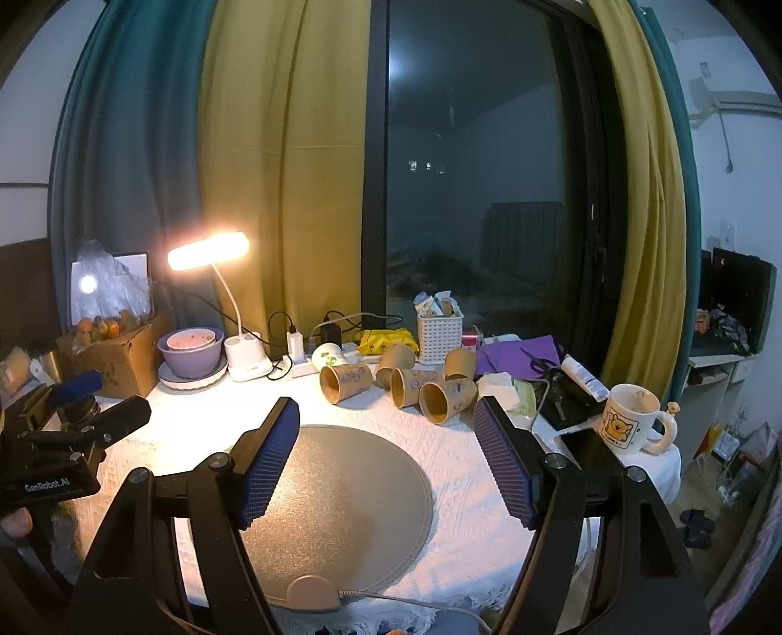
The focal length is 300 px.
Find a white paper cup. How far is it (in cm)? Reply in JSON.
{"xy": [328, 356], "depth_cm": 60.4}
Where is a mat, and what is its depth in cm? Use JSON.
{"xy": [342, 502], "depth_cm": 31.1}
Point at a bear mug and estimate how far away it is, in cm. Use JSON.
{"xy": [630, 420], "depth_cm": 31.2}
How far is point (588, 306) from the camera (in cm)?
94.4
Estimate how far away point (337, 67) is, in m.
0.46
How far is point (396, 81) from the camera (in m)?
0.65
